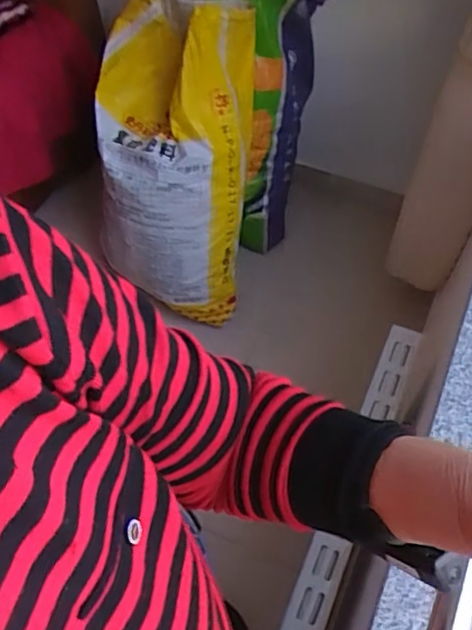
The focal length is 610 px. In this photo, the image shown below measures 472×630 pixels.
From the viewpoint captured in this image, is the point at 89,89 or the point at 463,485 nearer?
the point at 463,485

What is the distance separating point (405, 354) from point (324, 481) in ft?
2.667

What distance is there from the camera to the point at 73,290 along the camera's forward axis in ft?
0.919

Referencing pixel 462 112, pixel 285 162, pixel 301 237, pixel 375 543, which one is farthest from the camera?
pixel 301 237

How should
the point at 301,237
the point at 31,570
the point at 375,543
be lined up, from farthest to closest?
1. the point at 301,237
2. the point at 375,543
3. the point at 31,570

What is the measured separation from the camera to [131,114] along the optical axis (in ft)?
4.589

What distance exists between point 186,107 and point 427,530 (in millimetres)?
1176

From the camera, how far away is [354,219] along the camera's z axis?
5.944 ft

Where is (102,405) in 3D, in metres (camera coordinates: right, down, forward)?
(-0.064, 0.044, 0.292)

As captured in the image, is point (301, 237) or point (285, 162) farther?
point (301, 237)

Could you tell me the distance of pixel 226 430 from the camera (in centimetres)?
38.8

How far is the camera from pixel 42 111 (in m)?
1.709

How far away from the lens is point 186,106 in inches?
52.12

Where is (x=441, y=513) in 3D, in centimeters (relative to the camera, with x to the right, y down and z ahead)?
(10.4, 10.1, 30.0)

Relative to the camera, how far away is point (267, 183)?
5.276 feet

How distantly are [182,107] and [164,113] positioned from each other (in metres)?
0.085

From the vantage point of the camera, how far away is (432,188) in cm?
162.4

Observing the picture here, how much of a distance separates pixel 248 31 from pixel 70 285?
107.5 centimetres

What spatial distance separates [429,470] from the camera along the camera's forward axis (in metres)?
0.318

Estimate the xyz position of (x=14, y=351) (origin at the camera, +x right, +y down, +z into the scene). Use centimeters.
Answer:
(-8.9, 1.5, 24.7)

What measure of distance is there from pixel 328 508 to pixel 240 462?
76mm

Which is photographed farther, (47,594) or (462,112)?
(462,112)
